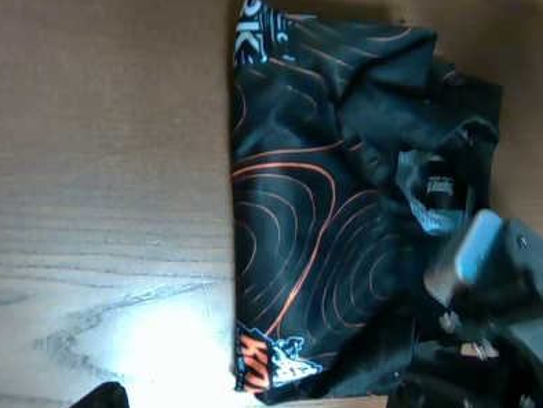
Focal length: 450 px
The black fabric at pixel (349, 99): left or right of the hand?
Right, as far as I can tell.
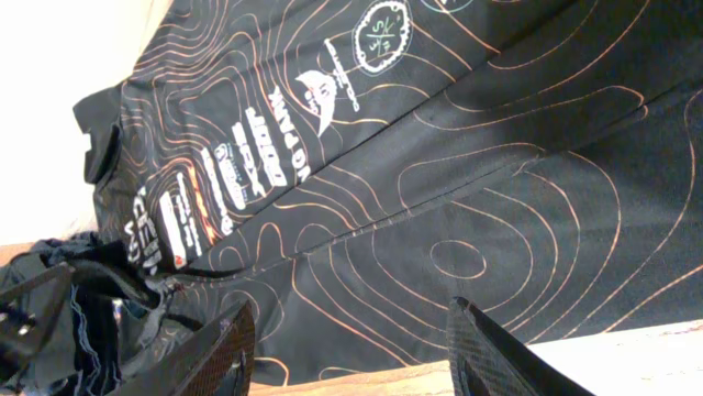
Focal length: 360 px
The black fabric at pixel (491, 183): left or right of the hand?
Right, as far as I can tell.
